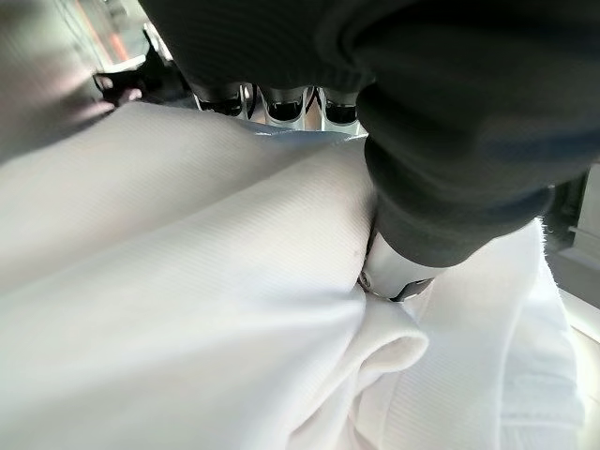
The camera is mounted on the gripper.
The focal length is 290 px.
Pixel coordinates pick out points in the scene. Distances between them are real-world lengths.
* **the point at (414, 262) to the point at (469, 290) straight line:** 5 centimetres.
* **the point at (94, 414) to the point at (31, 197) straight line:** 7 centimetres.
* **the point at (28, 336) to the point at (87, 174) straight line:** 5 centimetres.
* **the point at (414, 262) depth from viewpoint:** 7 centimetres.
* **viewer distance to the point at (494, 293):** 10 centimetres.
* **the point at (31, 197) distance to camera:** 9 centimetres.
